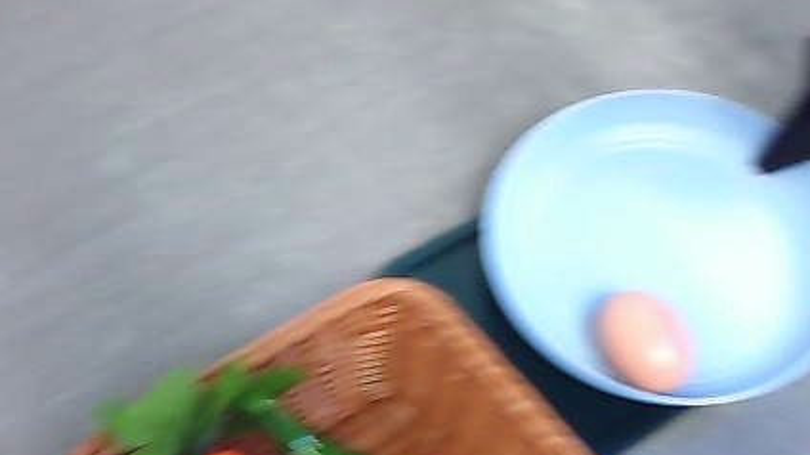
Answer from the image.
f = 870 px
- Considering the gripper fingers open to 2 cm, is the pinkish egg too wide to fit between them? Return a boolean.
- True
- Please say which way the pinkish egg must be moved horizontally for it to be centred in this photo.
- Left
